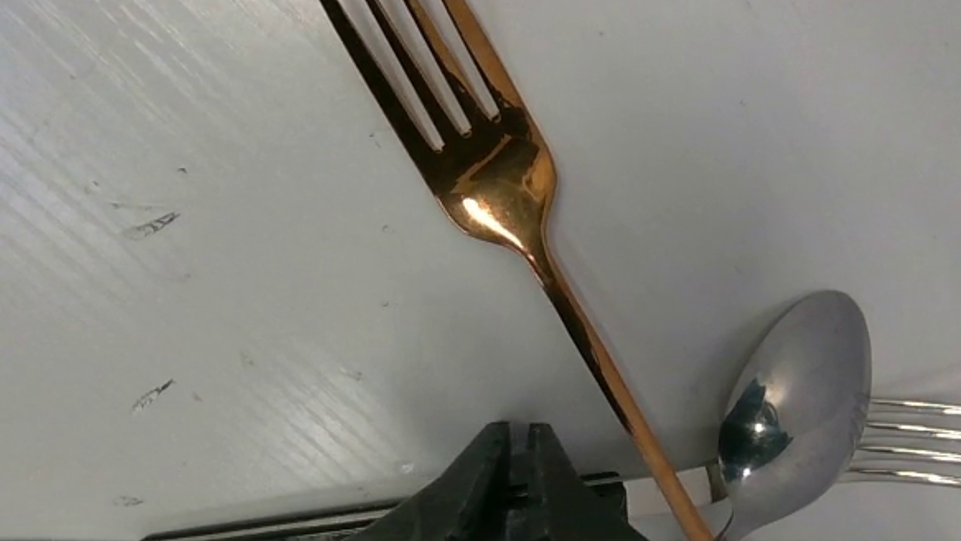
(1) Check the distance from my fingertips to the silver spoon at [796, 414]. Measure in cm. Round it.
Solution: 7 cm
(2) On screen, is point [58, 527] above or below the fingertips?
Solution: below
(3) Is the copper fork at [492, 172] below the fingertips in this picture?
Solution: no
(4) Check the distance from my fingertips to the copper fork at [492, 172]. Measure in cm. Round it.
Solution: 6 cm
